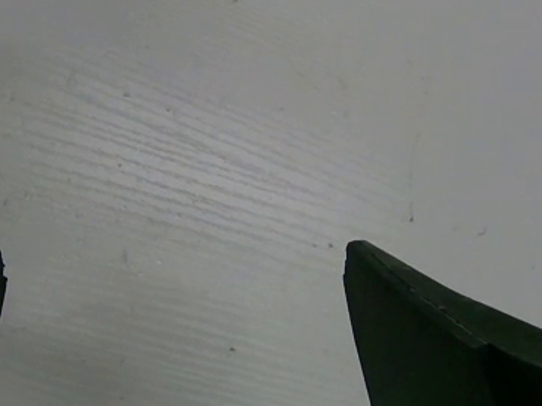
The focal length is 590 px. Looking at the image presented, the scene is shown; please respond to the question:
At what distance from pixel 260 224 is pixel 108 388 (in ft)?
0.291

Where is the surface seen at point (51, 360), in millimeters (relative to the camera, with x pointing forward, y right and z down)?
(215, -82, 59)

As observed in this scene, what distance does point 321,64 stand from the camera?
26.3cm

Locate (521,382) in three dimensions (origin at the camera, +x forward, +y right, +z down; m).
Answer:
(0.072, 0.028, 0.021)

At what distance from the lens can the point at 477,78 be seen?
11.49 inches

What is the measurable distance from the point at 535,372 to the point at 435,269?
20.8cm

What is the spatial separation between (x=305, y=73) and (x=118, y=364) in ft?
0.474

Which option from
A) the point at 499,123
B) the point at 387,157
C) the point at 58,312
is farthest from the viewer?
the point at 499,123

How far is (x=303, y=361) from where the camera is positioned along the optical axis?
0.821ft

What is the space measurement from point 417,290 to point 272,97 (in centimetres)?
15.8

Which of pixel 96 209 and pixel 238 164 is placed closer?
pixel 96 209

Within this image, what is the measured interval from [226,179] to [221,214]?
0.57 inches

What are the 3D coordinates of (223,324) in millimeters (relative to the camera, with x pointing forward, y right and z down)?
(239, -20, 49)

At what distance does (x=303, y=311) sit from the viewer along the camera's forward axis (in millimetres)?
252

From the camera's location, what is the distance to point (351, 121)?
266mm

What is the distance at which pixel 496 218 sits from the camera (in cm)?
28.9

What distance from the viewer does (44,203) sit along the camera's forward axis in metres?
0.218

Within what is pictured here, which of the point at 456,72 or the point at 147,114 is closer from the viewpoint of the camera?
the point at 147,114

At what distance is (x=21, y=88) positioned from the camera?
0.714 feet

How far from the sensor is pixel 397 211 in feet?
0.889

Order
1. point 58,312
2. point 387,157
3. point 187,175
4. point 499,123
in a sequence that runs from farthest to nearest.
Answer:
1. point 499,123
2. point 387,157
3. point 187,175
4. point 58,312

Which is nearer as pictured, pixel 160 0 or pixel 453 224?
pixel 160 0
